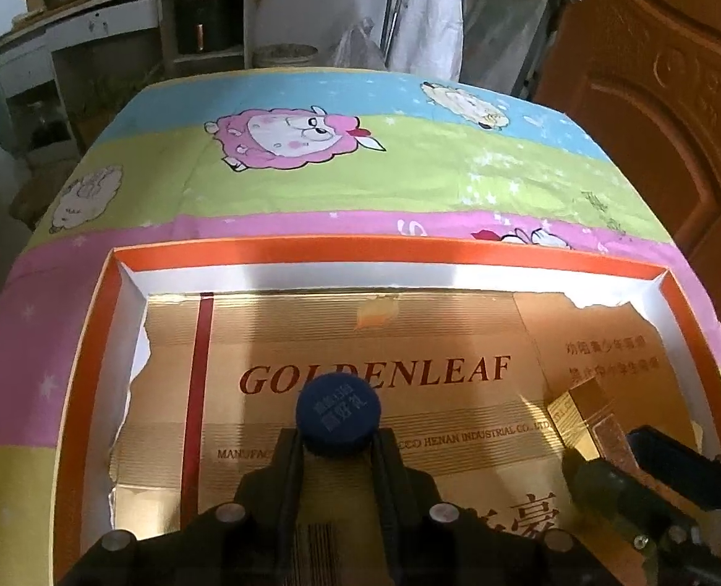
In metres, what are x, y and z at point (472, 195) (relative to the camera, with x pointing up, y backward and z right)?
(0.065, -0.237, 0.073)

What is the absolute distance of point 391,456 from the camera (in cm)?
9.9

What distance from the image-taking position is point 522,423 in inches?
5.40

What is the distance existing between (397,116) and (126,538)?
1.074 feet

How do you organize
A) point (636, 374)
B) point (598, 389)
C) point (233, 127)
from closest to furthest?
point (598, 389) → point (636, 374) → point (233, 127)

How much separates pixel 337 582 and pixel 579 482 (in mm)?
95

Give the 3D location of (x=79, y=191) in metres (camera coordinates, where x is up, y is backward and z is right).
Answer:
(0.079, -0.206, -0.193)

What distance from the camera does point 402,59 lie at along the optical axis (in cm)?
118.6

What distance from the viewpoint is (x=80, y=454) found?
0.090 metres

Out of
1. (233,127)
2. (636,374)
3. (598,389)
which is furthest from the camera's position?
(233,127)

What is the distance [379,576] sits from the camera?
94 mm

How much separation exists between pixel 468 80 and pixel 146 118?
1.405 m

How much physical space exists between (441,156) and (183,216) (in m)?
0.182

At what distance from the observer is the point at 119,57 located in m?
1.144

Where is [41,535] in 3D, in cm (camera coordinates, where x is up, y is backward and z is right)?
(-8.7, -8.2, -12.1)

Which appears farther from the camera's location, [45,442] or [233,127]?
[233,127]

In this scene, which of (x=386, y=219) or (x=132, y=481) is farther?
(x=386, y=219)

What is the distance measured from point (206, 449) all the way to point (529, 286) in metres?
0.164

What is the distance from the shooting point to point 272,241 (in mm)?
144

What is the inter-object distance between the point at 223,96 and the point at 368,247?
26.5 centimetres

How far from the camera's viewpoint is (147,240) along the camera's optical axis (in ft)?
0.592

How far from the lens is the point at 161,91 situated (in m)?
0.325
